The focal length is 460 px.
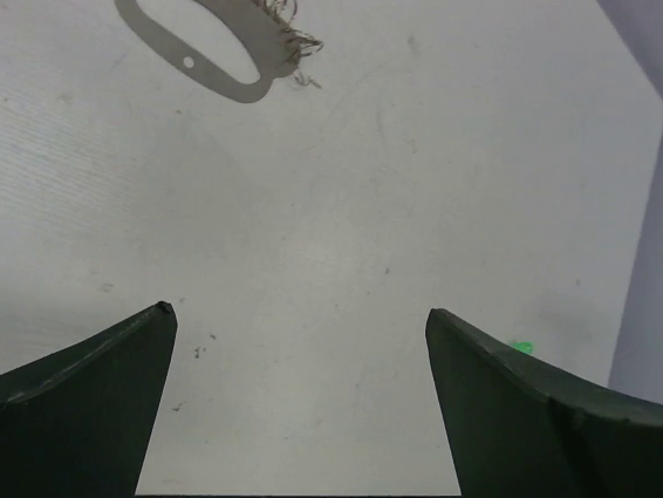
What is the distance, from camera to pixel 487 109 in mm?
534

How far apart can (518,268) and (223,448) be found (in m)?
0.423

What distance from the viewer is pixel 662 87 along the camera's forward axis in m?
0.822

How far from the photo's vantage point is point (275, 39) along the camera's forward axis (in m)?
0.364

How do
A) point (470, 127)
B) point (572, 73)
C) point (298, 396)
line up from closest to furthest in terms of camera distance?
point (298, 396)
point (470, 127)
point (572, 73)

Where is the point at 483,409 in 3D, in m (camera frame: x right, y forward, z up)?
(0.033, 0.099, -0.035)

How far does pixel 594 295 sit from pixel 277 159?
60.1cm

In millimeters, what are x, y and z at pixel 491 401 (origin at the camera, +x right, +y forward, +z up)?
(33, 95, -31)

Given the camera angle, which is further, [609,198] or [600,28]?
[609,198]

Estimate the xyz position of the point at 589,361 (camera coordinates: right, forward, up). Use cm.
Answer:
(41.1, 73.8, -17.9)

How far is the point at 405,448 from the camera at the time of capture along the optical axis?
48.7 cm

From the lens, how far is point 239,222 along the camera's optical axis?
354 mm

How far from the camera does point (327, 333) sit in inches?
16.28

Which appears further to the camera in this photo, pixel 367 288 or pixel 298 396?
pixel 367 288

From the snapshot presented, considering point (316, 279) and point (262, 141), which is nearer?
point (262, 141)

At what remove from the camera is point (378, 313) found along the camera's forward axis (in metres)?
0.450

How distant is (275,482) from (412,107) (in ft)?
1.219

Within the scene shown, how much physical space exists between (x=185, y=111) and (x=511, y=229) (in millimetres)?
420

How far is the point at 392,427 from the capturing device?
473 mm

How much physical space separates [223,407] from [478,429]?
0.954 feet

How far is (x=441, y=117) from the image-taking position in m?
0.487

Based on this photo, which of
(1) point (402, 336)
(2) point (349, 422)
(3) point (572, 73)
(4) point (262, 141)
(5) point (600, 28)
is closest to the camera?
(4) point (262, 141)

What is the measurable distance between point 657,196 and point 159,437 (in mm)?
931
